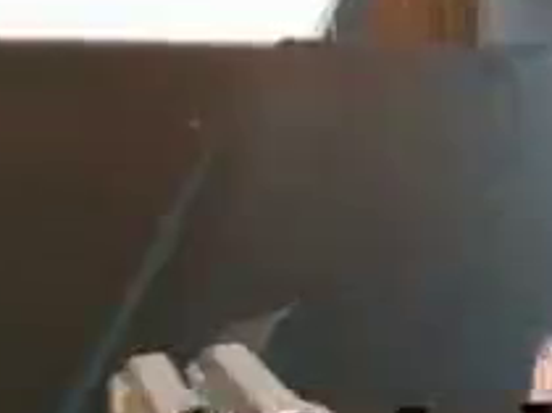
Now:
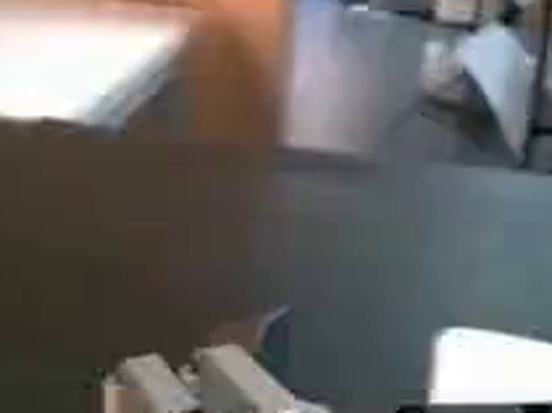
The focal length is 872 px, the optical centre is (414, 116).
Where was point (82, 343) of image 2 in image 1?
[479, 389]
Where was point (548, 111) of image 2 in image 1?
out of view
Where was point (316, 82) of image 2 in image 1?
out of view
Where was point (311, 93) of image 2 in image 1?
out of view
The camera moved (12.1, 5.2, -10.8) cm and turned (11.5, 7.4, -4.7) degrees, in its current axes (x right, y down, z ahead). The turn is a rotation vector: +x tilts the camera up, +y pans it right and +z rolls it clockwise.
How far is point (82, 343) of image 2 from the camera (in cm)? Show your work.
Same point in image 1: (479, 389)
Lens distortion: small
With the camera's turn undone = (479, 389) rotated by (-11.5, -7.4, 4.7) degrees = (334, 597)
Shift in y = 597 - 343 = 254 px
Pixels from centre = 597 - 116 = 481 px
Depth = (focal length * move down - pixels from centre * move ahead) / shift = (872 * 5.2 - 481 * (-10.8)) / 254 = (4534.4 - (-5194.8)) / 254 = 9729.2 / 254 = 38.3 cm
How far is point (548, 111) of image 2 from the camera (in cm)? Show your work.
Same point in image 1: out of view, so can't triangulate
Depth ~ 363.8 cm
